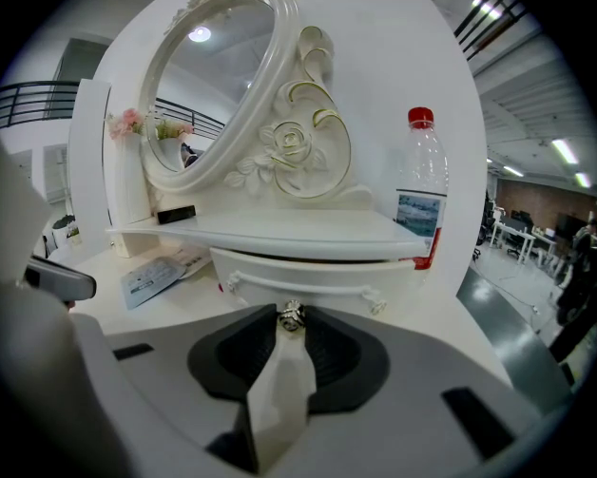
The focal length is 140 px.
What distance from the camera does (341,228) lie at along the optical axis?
0.127 metres

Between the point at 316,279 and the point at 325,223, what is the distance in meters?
0.059

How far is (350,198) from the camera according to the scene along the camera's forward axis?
19.5 cm

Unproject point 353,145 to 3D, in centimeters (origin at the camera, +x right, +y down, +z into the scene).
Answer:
(7.5, -12.6, 16.8)

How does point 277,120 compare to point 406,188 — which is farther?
point 277,120

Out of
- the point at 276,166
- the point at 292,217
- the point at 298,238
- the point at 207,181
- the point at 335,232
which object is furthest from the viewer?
the point at 207,181

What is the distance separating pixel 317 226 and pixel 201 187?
25.2 cm

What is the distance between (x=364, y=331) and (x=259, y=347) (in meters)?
0.063

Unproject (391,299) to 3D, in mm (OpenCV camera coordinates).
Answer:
(79, 52, 105)

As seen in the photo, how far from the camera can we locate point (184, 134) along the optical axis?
317 millimetres

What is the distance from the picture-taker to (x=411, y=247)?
8.5 centimetres

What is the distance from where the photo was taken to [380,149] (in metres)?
0.177

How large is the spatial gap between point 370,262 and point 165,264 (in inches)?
13.33

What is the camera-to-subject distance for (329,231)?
12.1 centimetres

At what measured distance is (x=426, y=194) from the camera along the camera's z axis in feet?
0.395

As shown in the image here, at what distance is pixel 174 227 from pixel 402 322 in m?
0.285

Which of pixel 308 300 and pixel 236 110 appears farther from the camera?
pixel 236 110

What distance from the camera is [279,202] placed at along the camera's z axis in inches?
8.79

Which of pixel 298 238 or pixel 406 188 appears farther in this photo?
pixel 406 188

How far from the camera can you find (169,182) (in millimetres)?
241

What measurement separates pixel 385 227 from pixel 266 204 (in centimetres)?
17.7

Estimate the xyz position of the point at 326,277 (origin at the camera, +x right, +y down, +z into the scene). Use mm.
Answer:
(21, 28, 102)

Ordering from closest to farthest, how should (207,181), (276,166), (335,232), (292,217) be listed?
(335,232)
(292,217)
(276,166)
(207,181)
